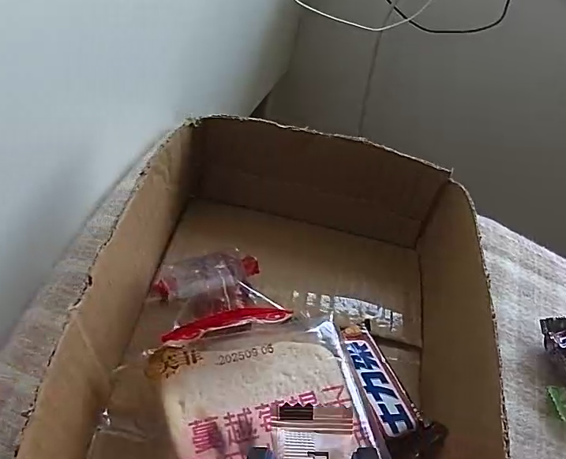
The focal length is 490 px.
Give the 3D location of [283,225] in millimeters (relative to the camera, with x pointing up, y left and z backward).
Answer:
(2, 0, -307)

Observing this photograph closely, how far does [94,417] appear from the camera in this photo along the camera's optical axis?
0.626 feet

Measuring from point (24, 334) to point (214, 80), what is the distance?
31.3 centimetres

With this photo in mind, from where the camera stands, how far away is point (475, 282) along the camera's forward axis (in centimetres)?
22.8

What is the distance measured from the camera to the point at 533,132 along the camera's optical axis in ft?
2.15

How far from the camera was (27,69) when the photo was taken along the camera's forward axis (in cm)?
20.0

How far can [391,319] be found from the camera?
0.27m

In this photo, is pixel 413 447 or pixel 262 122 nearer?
pixel 413 447

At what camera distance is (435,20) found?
24.08 inches

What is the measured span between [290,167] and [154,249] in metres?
0.10

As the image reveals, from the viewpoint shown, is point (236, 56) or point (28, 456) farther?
point (236, 56)

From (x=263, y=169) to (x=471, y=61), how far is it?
47.6 cm

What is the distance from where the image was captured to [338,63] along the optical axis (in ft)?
2.30

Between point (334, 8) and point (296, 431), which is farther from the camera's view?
point (334, 8)

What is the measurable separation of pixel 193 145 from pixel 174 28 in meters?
0.12

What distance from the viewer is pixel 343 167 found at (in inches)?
11.48

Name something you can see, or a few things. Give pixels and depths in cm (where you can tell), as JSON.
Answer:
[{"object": "bagged bread slice", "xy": [235, 397], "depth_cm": 17.4}, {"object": "cardboard box", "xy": [468, 319], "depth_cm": 22.2}, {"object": "red-ended clear packet", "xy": [208, 279]}, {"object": "chocolate bar", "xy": [385, 393], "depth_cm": 21.0}]

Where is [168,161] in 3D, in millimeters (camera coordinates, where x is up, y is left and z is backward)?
(39, 62, -261)
